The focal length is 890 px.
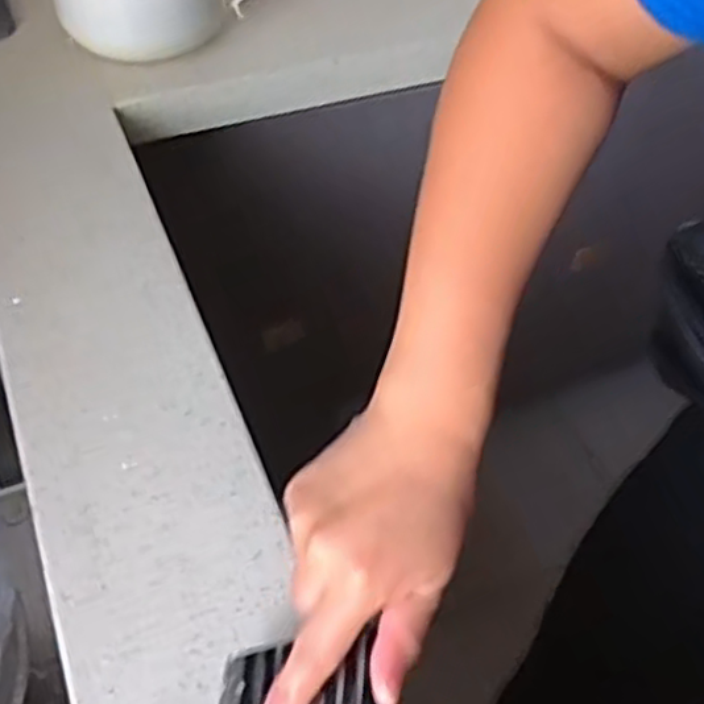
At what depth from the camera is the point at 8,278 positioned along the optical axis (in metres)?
0.592

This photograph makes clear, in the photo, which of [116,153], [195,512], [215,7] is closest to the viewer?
[195,512]

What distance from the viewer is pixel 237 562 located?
1.529 feet

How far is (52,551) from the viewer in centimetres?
47.3

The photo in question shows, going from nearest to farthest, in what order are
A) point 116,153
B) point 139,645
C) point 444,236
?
1. point 444,236
2. point 139,645
3. point 116,153

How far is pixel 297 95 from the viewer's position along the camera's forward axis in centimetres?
78.0

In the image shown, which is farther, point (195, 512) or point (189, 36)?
point (189, 36)

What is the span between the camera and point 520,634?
3.442 ft

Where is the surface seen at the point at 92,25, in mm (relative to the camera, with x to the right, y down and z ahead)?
(-204, -257, 706)

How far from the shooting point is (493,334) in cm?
38.8

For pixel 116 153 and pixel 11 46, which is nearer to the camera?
pixel 116 153

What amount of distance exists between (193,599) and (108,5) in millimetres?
474

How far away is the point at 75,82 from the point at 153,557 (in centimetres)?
44.2

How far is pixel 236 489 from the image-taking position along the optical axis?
49.1 centimetres

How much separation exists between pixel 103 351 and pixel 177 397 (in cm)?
6.2

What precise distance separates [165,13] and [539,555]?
0.728 meters

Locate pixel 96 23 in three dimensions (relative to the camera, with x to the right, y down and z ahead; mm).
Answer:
(-201, -259, 706)

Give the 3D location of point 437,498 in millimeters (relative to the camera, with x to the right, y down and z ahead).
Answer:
(35, 60, 367)

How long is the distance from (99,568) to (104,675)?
5.6cm

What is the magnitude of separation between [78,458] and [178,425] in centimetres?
5.7

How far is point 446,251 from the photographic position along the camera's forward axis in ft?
1.296

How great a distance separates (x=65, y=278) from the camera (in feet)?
1.961

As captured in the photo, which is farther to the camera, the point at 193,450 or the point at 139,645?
the point at 193,450
